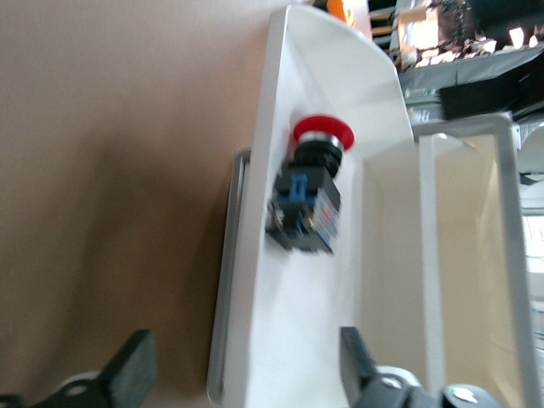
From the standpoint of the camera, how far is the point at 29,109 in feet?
0.74

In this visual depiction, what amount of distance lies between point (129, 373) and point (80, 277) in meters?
0.15

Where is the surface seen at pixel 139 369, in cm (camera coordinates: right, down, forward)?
(-5.0, 6.2, 13.5)

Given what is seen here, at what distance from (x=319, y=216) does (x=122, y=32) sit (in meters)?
0.23

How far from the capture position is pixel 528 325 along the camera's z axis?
0.889 feet

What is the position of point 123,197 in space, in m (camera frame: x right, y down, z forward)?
(-0.119, -0.005, 0.289)

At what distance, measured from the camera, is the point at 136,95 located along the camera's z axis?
0.30 m

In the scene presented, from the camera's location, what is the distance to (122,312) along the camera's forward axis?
0.930 feet

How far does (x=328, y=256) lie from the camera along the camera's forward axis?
292 mm

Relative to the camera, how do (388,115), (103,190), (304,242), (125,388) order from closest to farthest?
1. (125,388)
2. (304,242)
3. (103,190)
4. (388,115)

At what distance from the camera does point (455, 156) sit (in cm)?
36.5

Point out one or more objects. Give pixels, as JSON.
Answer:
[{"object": "metal handle", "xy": [227, 284]}]

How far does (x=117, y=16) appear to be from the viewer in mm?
289

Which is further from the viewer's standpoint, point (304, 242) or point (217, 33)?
point (217, 33)

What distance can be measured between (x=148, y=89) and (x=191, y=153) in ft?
0.25

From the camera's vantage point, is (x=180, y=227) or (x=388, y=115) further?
(x=180, y=227)

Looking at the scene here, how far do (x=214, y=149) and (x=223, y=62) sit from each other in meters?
0.11

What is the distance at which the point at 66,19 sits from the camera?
0.819 feet
